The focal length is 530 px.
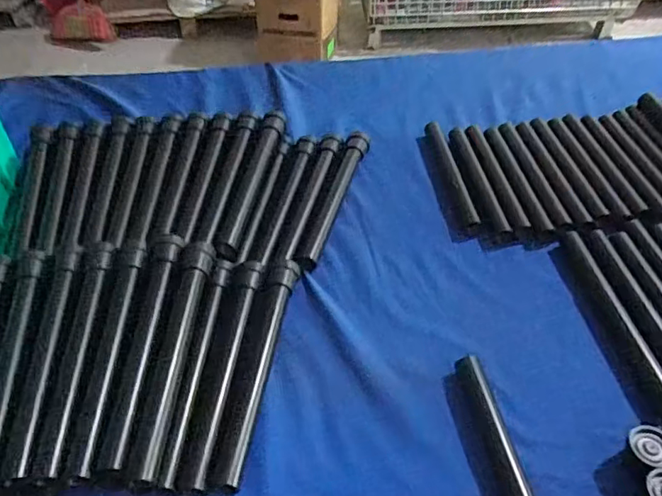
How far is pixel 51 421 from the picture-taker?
0.458 metres

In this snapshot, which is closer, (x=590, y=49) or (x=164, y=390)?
(x=164, y=390)

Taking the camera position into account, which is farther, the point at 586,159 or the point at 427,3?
the point at 427,3

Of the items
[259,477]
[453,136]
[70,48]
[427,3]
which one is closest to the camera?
[259,477]

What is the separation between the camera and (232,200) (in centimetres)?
65.3

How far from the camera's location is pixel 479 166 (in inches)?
27.96

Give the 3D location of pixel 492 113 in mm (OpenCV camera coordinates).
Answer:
(252, -210, 826)

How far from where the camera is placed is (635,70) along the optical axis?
2.910 feet

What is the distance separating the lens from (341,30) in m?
2.343

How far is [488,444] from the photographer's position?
1.523 feet

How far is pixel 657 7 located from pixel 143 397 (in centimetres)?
273.5

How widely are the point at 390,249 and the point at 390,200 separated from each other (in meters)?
0.084

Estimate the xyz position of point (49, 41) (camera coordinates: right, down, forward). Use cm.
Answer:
(-131.2, -96.2, 247.7)

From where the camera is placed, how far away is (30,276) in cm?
55.5

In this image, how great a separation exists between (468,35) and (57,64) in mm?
1759

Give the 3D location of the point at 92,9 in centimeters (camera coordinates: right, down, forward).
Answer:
(-104.7, -104.7, 233.5)

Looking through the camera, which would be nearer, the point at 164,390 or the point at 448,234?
the point at 164,390

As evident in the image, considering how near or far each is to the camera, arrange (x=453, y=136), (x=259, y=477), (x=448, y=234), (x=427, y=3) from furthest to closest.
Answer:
(x=427, y=3) → (x=453, y=136) → (x=448, y=234) → (x=259, y=477)

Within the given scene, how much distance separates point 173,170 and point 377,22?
5.701 ft

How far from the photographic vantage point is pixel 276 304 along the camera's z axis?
56.8 cm

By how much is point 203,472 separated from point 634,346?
0.425 metres

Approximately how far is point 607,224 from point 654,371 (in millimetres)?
191

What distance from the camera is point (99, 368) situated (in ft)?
1.601
